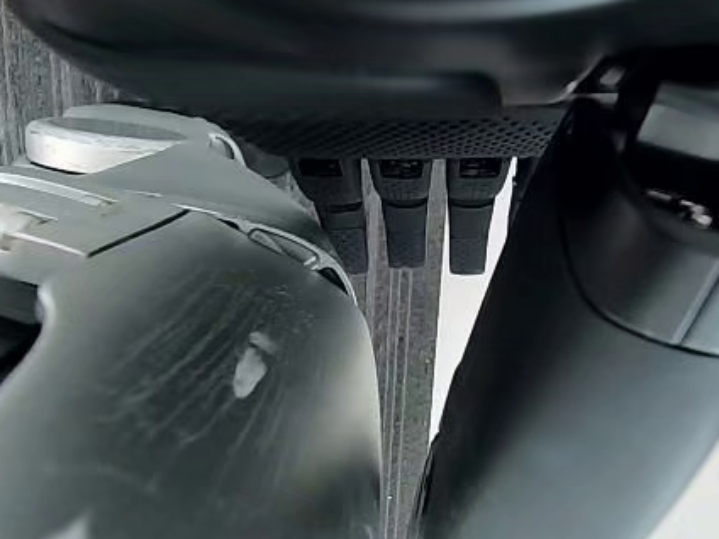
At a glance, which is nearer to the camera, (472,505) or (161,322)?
(472,505)

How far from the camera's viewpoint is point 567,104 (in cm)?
6.2

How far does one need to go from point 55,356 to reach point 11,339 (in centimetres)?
2.3

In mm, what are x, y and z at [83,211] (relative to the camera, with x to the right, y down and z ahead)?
(-70, -15, 147)

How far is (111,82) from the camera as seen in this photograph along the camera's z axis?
0.068m

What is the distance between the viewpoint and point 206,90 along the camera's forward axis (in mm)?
65

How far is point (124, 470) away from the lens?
0.082 metres

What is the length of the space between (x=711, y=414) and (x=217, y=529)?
70mm

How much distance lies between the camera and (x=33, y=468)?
0.078 metres

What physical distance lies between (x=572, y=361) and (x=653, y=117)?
0.093 feet

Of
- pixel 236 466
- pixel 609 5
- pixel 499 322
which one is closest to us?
pixel 609 5

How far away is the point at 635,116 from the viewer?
0.164 feet

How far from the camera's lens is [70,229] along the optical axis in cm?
13.6

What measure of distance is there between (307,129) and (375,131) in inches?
0.49

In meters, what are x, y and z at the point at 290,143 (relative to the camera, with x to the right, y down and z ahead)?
(-0.013, -0.025, 0.104)

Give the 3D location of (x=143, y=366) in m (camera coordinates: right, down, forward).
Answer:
(-0.038, 0.017, 0.100)

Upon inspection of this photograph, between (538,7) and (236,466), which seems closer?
(538,7)

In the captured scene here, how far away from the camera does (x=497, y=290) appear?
0.218 ft

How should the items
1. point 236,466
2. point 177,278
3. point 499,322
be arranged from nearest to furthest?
point 499,322 < point 236,466 < point 177,278

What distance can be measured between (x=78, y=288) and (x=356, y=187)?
0.238ft

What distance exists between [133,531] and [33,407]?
25mm

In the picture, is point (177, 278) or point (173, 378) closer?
point (173, 378)

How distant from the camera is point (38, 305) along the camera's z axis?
113 millimetres
